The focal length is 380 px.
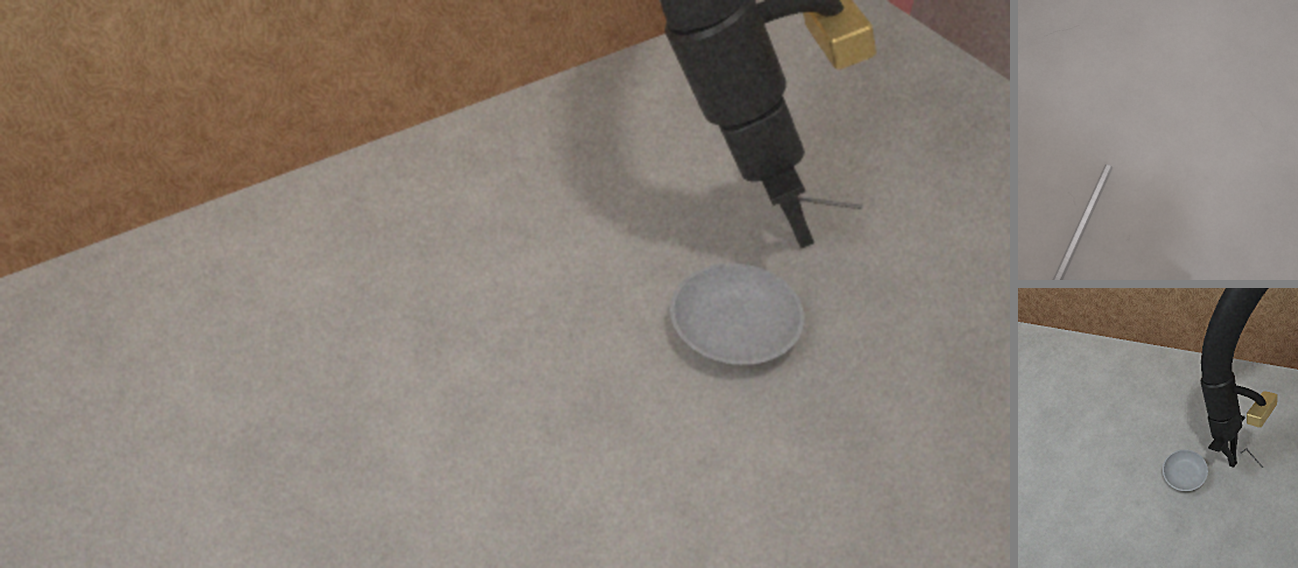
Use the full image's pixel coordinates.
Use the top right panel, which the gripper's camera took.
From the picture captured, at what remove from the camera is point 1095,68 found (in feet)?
0.595

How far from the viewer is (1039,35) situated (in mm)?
184

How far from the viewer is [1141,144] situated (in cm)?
17.1

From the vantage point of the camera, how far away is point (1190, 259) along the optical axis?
156mm

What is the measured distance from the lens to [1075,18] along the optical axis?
0.189 meters

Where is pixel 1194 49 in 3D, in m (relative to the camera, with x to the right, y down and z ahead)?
(0.018, -0.045, 0.192)

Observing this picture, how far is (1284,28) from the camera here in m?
0.204

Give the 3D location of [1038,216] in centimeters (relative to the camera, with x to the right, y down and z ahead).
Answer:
(-4.9, 3.1, 15.4)

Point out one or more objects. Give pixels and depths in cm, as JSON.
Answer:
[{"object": "hex key", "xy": [1074, 243], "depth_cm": 14.9}]

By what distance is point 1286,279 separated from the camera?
0.158 meters

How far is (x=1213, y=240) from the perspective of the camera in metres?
0.160
